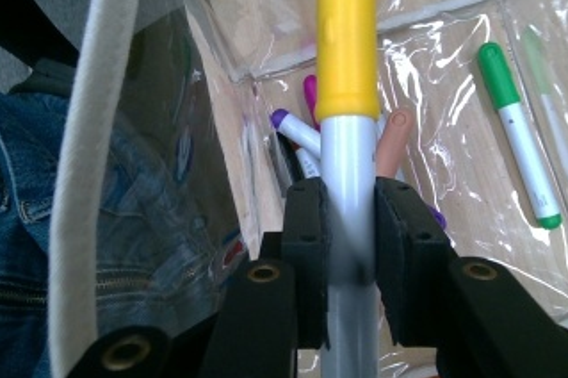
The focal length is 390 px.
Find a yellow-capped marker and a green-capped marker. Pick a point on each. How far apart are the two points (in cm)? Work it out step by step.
Yellow-capped marker: pixel (344, 102), depth: about 10.4 cm
Green-capped marker: pixel (515, 132), depth: about 26.3 cm
Gap in the image plane: about 13.0 cm
Depth gap = 26.3 - 10.4 = 15.9 cm
Straight-line distance = sqrt(gap in the image plane^2 + depth gap^2) = sqrt(13.0^2 + 15.9^2) = 20.5 cm
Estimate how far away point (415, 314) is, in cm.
7.4
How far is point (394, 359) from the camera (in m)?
0.271
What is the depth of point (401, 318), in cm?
7.4
